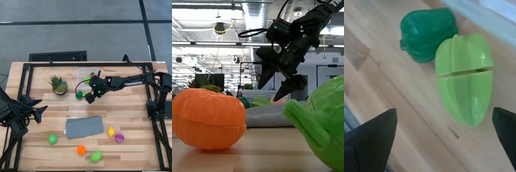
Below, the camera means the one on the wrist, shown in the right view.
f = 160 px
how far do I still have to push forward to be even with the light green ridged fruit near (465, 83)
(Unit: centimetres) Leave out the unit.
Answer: 2.0
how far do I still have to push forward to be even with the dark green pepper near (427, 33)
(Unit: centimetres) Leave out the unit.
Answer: 4.8
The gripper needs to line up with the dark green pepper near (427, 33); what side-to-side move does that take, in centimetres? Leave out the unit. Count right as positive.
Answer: -1.3
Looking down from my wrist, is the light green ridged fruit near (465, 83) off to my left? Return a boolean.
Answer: False
